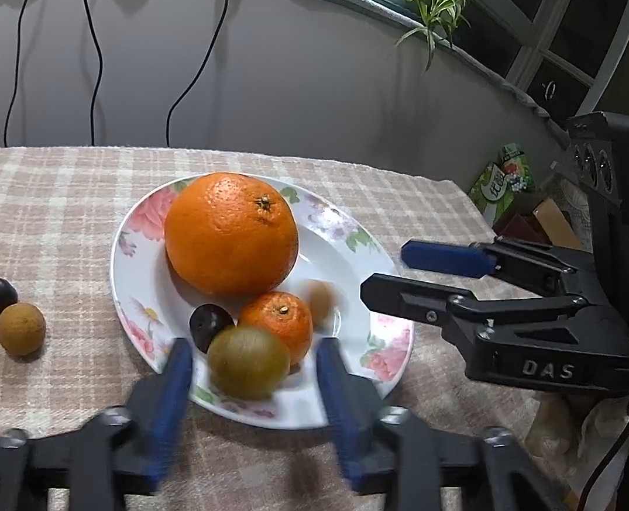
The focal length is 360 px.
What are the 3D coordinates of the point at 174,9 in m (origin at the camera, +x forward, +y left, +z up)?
(0.335, 0.155, 0.300)

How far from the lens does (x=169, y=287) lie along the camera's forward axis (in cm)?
18.0

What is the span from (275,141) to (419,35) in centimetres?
30.2

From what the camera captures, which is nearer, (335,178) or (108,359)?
(108,359)

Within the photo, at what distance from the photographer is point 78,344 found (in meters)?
0.148

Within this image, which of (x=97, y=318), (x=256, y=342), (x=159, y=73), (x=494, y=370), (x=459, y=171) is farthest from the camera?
(x=459, y=171)

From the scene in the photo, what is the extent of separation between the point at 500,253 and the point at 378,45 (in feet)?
1.424

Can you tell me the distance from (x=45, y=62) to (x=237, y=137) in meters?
0.305

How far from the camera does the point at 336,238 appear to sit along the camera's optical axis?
0.837ft

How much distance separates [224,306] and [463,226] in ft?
1.118

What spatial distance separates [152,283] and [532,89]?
221.0cm

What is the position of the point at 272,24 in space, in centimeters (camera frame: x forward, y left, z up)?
(40.2, 4.3, 30.5)

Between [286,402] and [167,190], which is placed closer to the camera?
[286,402]

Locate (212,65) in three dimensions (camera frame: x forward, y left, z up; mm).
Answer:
(415, 127, 253)

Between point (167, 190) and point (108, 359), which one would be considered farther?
point (167, 190)

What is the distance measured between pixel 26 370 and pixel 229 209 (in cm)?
13.1

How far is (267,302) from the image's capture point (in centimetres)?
17.3

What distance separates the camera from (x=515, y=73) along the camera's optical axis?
1.593 meters

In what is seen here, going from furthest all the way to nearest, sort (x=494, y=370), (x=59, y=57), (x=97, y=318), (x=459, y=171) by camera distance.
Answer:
(x=459, y=171)
(x=59, y=57)
(x=97, y=318)
(x=494, y=370)

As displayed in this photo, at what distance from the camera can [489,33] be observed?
1368 millimetres

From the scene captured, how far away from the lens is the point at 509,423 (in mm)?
225

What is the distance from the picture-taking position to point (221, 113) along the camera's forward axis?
47.6 cm

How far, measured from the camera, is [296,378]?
0.582ft
